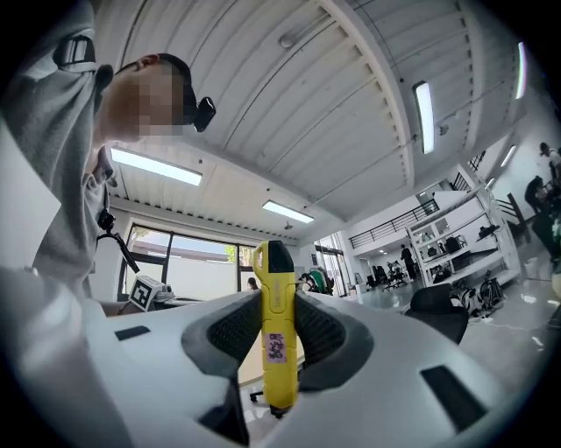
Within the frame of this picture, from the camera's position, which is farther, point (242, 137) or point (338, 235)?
point (338, 235)

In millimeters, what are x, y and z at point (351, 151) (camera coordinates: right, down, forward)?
(1079, -1139, 1687)

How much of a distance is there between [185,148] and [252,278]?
2.681m

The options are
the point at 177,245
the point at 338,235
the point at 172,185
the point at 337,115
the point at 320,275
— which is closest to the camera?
the point at 337,115

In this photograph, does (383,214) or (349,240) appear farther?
(349,240)

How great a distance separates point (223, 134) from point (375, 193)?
126.58 inches

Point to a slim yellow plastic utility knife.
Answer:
(273, 368)

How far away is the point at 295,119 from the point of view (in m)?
1.262

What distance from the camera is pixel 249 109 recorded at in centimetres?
111.6

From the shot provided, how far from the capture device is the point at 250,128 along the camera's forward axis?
1.307 meters

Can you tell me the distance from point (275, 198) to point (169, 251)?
254.7cm

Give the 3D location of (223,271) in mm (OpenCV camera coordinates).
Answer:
(-1363, 1092, 3106)

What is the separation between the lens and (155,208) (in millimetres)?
2184

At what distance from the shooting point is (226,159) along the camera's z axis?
57.29 inches

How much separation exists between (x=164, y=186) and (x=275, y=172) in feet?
6.251

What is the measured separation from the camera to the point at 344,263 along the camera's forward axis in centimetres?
535.7

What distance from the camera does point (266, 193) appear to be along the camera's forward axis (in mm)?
2380

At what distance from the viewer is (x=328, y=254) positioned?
538.4 centimetres
